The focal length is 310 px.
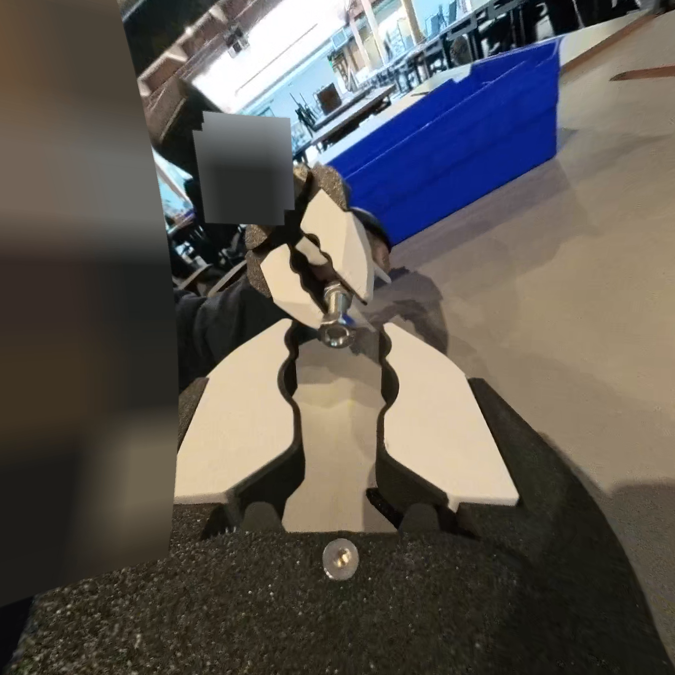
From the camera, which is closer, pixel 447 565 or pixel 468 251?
pixel 447 565

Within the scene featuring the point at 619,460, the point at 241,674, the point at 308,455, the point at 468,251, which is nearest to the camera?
the point at 241,674

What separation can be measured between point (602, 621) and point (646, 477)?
0.119 metres

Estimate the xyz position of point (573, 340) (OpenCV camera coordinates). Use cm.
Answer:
(14.1, 0.2, 18.2)

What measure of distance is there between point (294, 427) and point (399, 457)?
26mm

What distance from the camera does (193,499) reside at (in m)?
0.060

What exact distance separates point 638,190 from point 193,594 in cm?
36.1

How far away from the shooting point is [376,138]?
498mm

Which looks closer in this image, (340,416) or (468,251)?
(340,416)

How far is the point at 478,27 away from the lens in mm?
3288

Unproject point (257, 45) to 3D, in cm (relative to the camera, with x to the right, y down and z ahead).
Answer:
(-130.9, -474.0, 520.0)

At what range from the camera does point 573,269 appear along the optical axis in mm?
220

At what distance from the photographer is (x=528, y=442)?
0.071m

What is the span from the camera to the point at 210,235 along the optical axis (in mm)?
3593

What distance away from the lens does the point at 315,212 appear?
0.197 metres

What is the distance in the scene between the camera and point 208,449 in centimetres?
7.0

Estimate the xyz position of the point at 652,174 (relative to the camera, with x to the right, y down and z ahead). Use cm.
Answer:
(25.4, -13.1, 24.9)

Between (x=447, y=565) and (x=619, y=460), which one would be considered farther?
(x=619, y=460)

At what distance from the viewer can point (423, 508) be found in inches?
2.26

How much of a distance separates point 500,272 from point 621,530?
197 millimetres

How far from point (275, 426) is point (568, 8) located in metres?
4.037

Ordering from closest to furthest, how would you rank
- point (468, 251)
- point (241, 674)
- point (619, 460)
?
point (241, 674), point (619, 460), point (468, 251)
